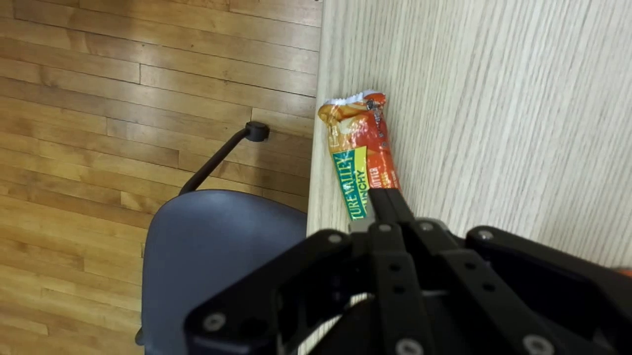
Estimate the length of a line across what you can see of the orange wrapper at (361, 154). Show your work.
Physical span ≈ 3.9 cm
Endpoints: (333, 163), (389, 146)
Apparent span = √((389 - 333)² + (163 - 146)²) = 59 px
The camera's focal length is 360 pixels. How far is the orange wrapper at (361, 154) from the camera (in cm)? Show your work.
Depth = focal length × physical span / apparent span = 360 × 3.9 / 59 = 23.8 cm
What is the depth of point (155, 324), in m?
0.709
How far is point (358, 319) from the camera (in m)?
0.087
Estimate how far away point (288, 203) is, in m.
1.091
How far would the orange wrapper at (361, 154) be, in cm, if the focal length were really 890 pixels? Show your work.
Depth = focal length × physical span / apparent span = 890 × 3.9 / 59 = 58.8 cm
